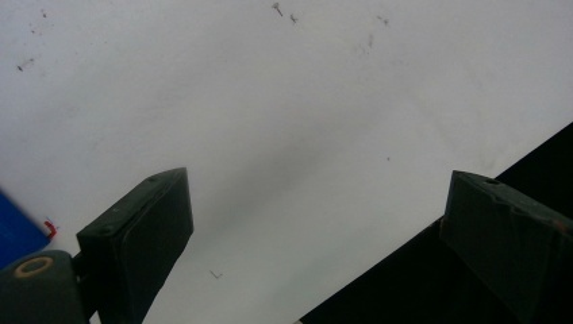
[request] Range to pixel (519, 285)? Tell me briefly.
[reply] Somewhere near 67 mm.
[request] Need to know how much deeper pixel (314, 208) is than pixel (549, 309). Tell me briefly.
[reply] 124 mm more distance.
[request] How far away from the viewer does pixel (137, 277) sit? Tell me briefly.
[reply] About 64 mm.
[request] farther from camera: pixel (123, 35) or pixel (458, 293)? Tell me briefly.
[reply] Probably pixel (458, 293).
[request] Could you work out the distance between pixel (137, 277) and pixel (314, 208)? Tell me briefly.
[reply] Straight line: 131 mm.
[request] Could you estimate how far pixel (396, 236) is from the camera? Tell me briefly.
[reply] Looks like 192 mm.
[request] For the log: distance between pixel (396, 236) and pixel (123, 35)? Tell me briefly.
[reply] Around 203 mm, point to point.
